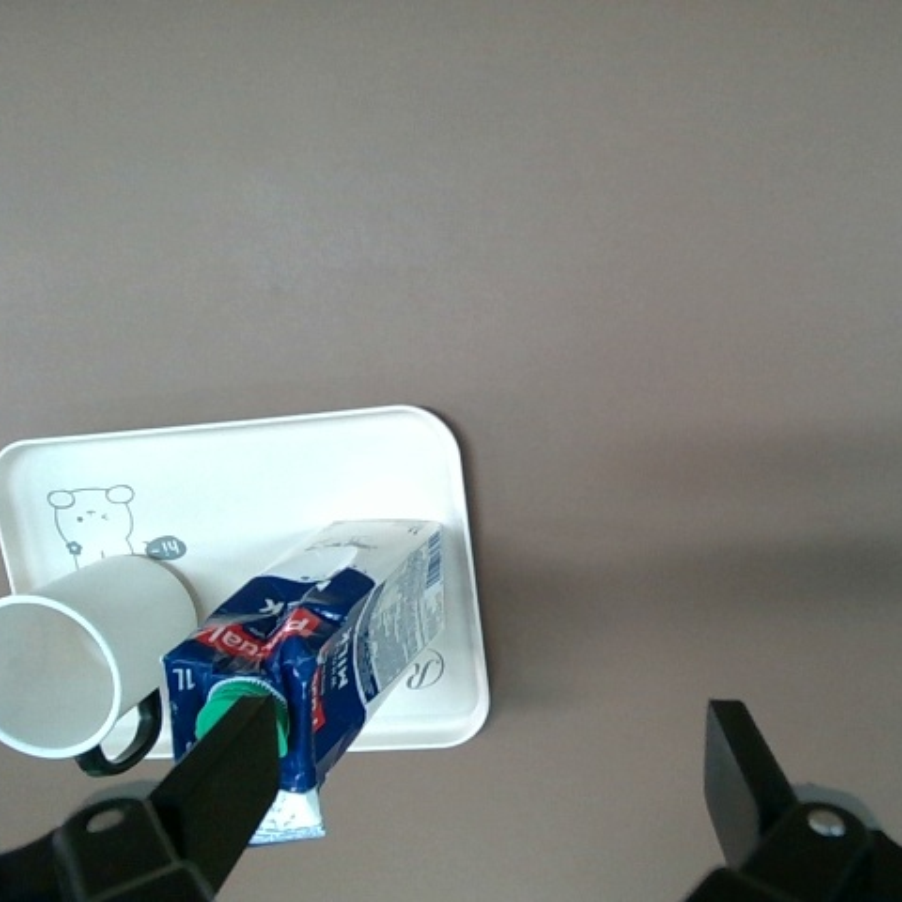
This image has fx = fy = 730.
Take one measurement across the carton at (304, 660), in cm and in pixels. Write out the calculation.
Real size ≈ 8.9 cm
Edges: (216, 609), (378, 704)
Size in pixels = √((378 - 216)² + (704 - 609)²) = 188 px
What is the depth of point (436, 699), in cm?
46.6
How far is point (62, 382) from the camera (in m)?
0.46
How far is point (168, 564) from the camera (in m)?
0.47
